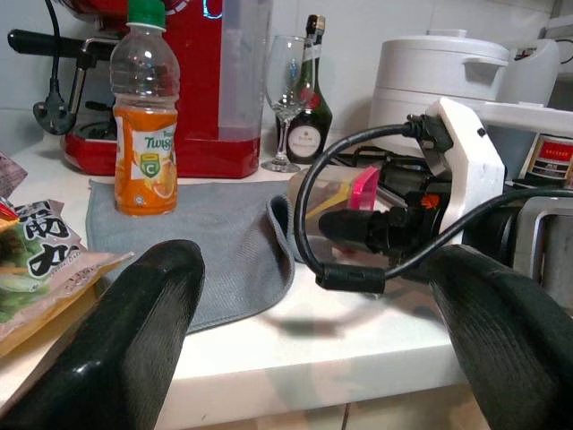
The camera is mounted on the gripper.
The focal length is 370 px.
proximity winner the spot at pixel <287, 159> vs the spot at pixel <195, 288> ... The spot at pixel <195, 288>
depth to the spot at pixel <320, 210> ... 302 millimetres
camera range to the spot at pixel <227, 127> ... 479 millimetres
